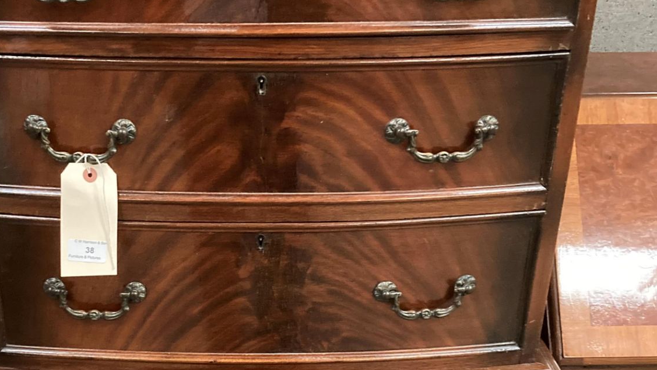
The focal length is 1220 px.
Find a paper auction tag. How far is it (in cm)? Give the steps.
Pixel: (88, 220)
Edge pixels: (88, 163), (88, 276)
Span in pixels = 276 − 163 = 113 px
Real span ≈ 11.6 cm
Depth = focal length × real span / span in pixels = 1220 × 11.6 / 113 = 125.2 cm
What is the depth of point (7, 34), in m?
1.183
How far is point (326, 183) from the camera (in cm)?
124.2
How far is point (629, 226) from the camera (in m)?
1.409
